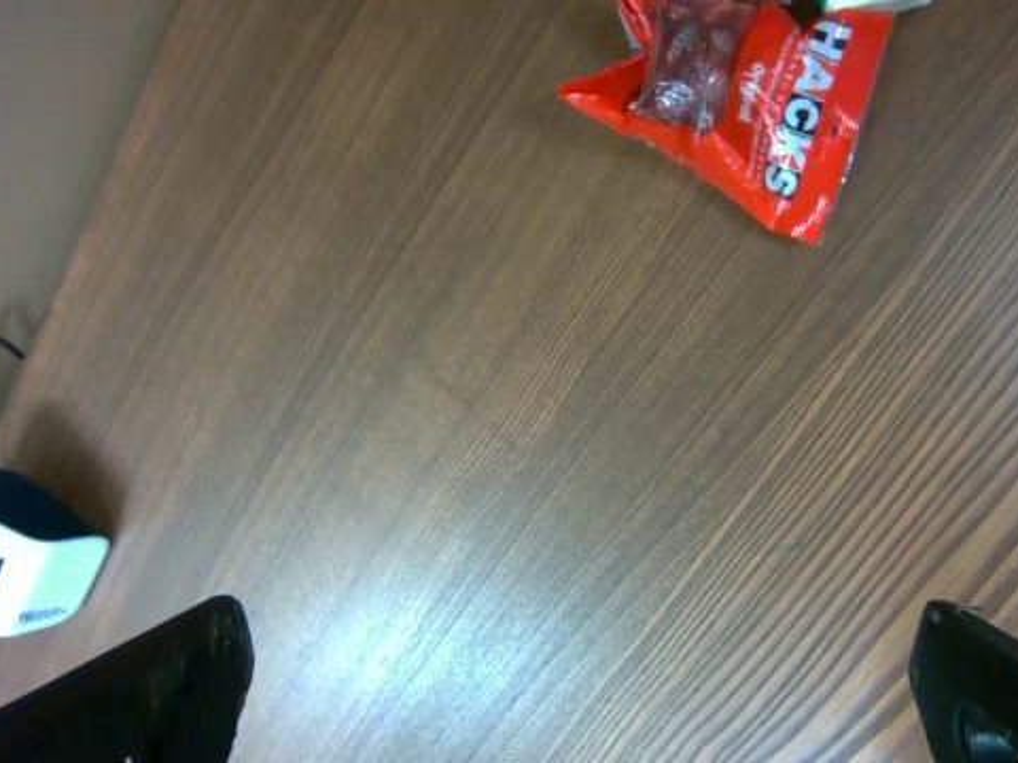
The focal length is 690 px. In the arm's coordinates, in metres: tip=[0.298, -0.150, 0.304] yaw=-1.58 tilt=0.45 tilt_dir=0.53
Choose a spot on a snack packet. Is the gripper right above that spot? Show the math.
Snack packet: pixel (741, 94)
Spot straight below the gripper: (713, 415)
Offset right in the picture ≈ 0.014 m
Offset up in the picture ≈ 0.170 m
Picture right, in the arm's axes = (cos(yaw), sin(yaw)) = (cos(-1.58), sin(-1.58)) = (-0.009, -1.000)
Picture up, in the arm's axes = (-sin(yaw), cos(yaw)) = (1.000, -0.009)
Move = offset right * picture right + offset up * picture up = 0.014 * (-0.009, -1.000) + 0.170 * (1.000, -0.009) = (0.170, -0.016) m
Goal = tip + move = (0.298, -0.150) + (0.170, -0.016) = (0.468, -0.166) m
Distance to move = sqrt(0.170^2 + (-0.016)^2) = 0.171 m
Lined up (within 0.02 m)? 0.171 >= 0.02, so no
